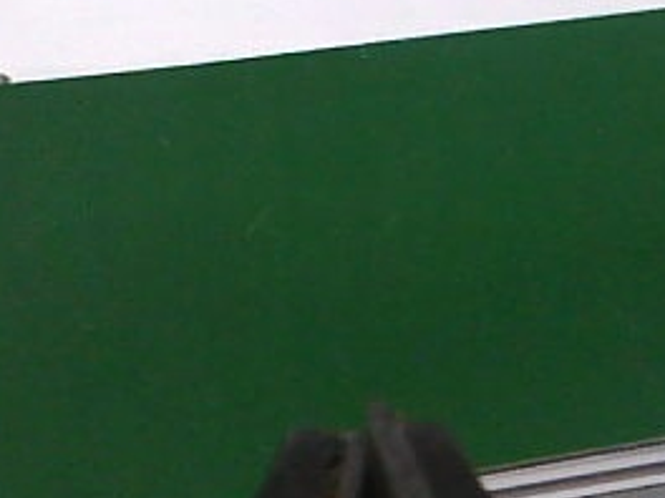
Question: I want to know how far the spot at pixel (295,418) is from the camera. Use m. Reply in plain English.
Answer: From where the picture was taken, the spot at pixel (295,418) is about 0.304 metres away.

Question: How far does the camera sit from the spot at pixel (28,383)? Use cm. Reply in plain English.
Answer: In this image, the depth of the spot at pixel (28,383) is roughly 30.9 centimetres.

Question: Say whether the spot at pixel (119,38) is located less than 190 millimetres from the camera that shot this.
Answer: no

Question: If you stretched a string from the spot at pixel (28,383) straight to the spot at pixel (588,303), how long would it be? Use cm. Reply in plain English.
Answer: Measured in 3D, the distance from the spot at pixel (28,383) to the spot at pixel (588,303) is 14.5 centimetres.

